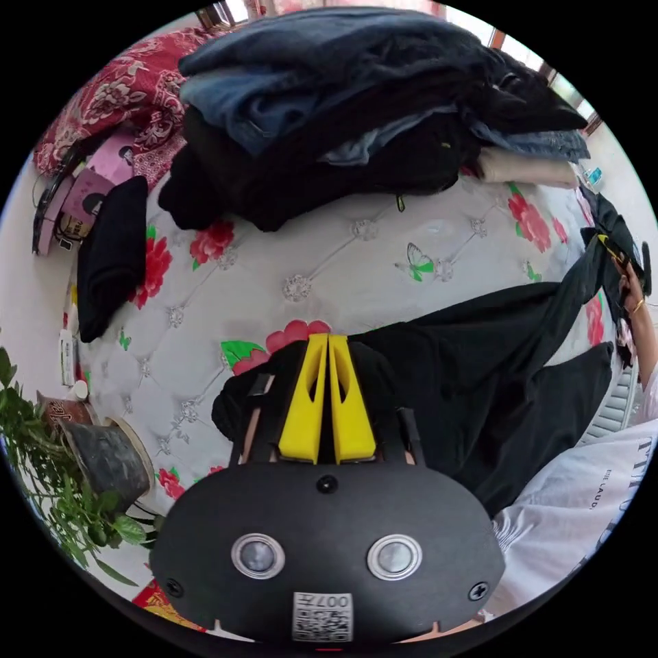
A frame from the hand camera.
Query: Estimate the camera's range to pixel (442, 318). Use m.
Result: 0.240 meters.
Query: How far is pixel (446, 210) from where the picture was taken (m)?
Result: 0.251 meters.
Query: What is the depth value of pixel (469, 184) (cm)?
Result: 25.1 centimeters.
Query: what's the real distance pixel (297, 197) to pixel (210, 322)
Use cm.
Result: 21.3 centimeters.
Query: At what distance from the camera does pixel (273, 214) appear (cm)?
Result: 21.3 centimeters.
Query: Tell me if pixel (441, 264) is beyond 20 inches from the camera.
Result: No.
